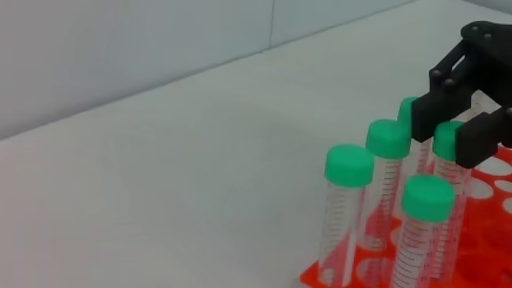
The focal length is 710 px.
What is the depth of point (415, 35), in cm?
83.3
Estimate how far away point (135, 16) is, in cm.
57.7
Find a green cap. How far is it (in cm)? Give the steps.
Pixel: (349, 169)
Edges: (326, 166), (373, 166)
Size in pixels = 373 - 326 = 47 px
Physical size ≈ 2.0 cm
Depth = focal length · physical size / size in pixels = 710 · 2.0 / 47 = 30.2 cm
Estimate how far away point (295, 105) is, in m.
0.62
